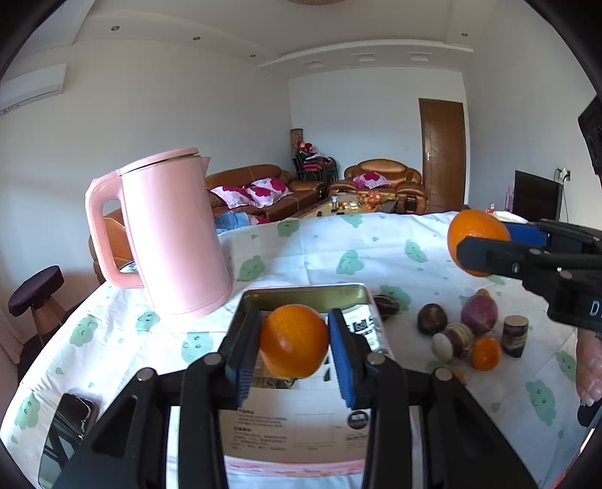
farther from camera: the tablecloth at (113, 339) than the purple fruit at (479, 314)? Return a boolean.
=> true
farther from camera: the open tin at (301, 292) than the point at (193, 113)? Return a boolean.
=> false
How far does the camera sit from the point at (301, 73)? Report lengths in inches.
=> 139.6 in
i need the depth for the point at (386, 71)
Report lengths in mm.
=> 3001 mm
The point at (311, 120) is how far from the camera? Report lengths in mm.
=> 4074 mm
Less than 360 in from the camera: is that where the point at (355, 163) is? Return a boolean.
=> true
